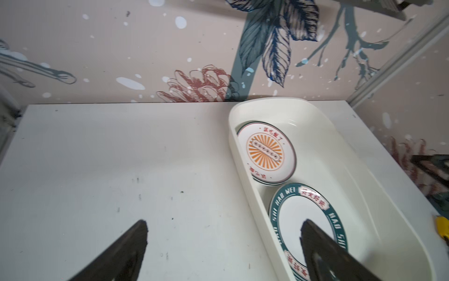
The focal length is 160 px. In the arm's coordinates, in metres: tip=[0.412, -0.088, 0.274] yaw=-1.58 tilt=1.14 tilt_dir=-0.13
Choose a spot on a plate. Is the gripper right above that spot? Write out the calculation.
Plate: pixel (298, 203)
Spot straight below the gripper: (190, 253)
Error right in the picture: about 0.248 m
Error up in the picture: about 0.094 m
Picture right, in the arm's axes = (cos(yaw), sin(yaw)) = (cos(-1.58), sin(-1.58)) = (-0.009, -1.000)
Picture up, in the arm's axes = (-sin(yaw), cos(yaw)) = (1.000, -0.009)
Move = error right * picture right + error up * picture up = 0.248 * (-0.009, -1.000) + 0.094 * (1.000, -0.009) = (0.092, -0.249) m
Goal = tip + move = (0.412, -0.088) + (0.092, -0.249) = (0.504, -0.337) m
Length of the move = sqrt(0.092^2 + (-0.249)^2) = 0.265 m
Lined up (within 0.02 m)? 0.265 >= 0.02, so no
